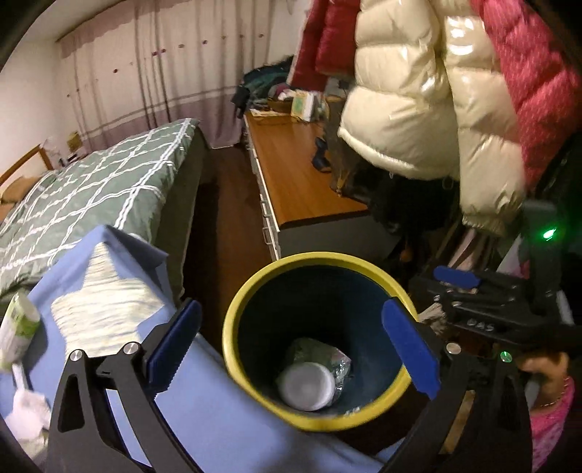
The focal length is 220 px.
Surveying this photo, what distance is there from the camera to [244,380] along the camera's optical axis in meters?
0.194

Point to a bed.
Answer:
(91, 189)

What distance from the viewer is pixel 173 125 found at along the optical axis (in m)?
1.571

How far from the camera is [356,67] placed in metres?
0.371

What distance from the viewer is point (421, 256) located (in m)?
0.556

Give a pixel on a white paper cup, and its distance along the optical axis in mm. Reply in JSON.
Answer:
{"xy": [306, 388], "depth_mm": 323}

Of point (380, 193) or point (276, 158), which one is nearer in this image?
point (380, 193)

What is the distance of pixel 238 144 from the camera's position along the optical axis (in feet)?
8.901

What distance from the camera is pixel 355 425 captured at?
6.02 inches

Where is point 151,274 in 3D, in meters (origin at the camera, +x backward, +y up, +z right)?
(-0.417, -0.076, -0.299)

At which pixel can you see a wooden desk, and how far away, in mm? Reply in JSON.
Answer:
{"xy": [302, 182], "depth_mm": 729}

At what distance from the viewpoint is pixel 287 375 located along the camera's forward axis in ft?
1.100

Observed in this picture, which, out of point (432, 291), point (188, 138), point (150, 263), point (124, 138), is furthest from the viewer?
point (124, 138)

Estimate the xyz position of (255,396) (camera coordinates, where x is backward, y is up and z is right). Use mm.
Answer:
(-181, -154, -32)

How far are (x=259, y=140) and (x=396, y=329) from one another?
1.151 meters

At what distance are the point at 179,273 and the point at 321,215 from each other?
639mm

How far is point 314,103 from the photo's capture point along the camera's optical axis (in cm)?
127.2

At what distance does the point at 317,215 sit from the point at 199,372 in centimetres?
49.7

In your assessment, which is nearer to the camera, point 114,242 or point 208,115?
point 114,242

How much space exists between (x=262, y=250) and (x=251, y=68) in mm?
2293
